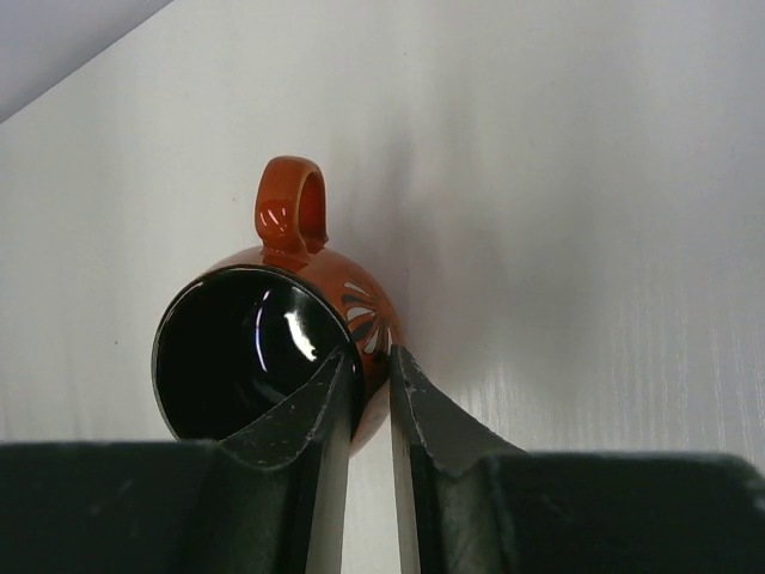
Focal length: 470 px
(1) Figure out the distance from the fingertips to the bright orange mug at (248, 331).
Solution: Roughly 4.6 centimetres
